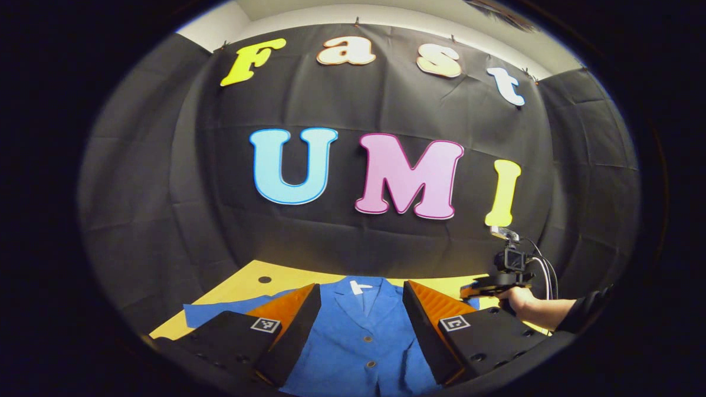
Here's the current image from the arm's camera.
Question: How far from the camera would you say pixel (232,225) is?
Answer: 758 millimetres.

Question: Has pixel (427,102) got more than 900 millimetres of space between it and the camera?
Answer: Nope.

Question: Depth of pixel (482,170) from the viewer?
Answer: 587 millimetres.

